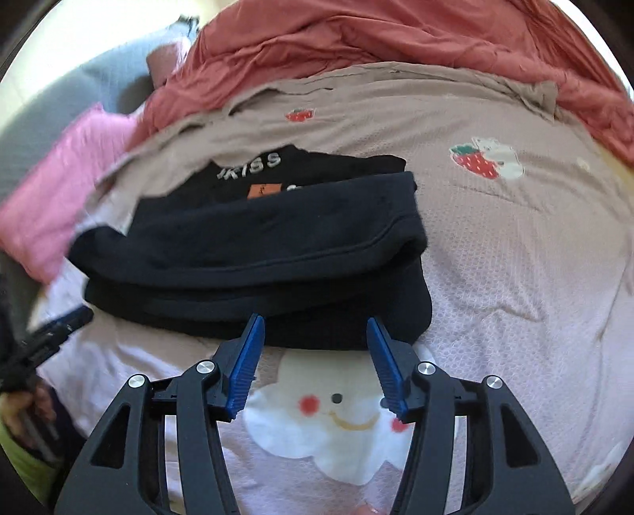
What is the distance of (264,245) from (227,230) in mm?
41

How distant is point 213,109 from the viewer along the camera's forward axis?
18.82 inches

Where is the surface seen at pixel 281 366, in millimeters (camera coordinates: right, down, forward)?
(-24, 75, 159)

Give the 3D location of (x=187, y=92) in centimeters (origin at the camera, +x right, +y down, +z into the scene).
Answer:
(-34.0, -44.6, 46.6)

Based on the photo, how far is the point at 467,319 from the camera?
0.139 m

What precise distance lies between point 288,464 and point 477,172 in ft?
1.025

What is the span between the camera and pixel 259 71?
447 mm

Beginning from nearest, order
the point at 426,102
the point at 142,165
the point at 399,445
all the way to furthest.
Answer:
1. the point at 399,445
2. the point at 426,102
3. the point at 142,165

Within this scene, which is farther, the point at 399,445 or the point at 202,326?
the point at 202,326

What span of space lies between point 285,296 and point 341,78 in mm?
476

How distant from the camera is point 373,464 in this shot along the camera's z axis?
105 millimetres

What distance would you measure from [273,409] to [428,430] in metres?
0.126

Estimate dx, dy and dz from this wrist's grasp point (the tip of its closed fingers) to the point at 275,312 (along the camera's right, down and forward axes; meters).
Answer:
(-0.026, -0.003, 0.023)

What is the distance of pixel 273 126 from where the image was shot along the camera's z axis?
1.158ft

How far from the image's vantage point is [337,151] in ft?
0.928

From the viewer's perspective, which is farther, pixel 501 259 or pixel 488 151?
pixel 488 151

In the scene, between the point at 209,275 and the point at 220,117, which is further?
the point at 220,117

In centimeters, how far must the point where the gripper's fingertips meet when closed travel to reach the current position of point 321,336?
2.3

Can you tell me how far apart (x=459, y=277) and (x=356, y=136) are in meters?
0.231

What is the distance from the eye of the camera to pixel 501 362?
0.376ft

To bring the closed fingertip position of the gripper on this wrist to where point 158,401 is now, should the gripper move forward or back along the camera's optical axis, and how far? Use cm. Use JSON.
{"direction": "back", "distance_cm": 7.0}

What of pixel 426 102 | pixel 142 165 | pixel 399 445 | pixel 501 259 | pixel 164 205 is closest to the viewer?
pixel 399 445

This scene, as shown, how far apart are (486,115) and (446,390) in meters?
0.417

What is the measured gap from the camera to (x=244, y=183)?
284 mm

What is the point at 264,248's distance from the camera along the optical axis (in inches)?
6.56

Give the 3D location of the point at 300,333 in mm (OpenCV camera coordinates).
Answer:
(-9, 47, 152)

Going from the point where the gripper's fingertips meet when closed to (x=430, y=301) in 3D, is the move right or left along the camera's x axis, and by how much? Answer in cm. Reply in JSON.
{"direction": "right", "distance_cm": 7.2}
